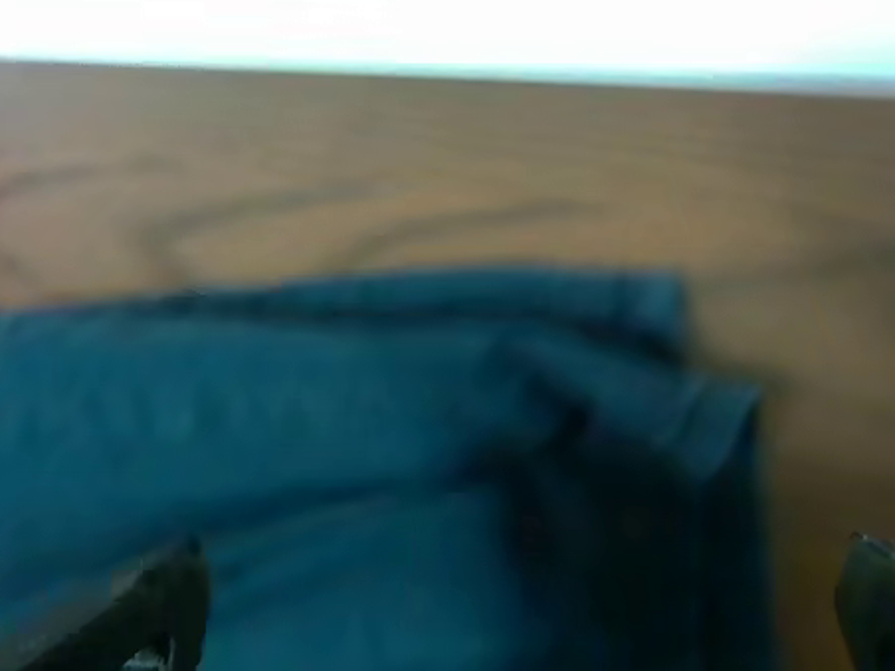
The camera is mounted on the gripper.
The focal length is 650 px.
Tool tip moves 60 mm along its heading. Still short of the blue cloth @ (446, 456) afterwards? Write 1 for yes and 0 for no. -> 1
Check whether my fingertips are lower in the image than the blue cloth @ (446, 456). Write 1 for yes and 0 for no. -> 1.
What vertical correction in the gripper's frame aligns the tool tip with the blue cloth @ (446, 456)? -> Down by 37 mm.
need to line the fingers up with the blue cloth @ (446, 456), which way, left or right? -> Left.
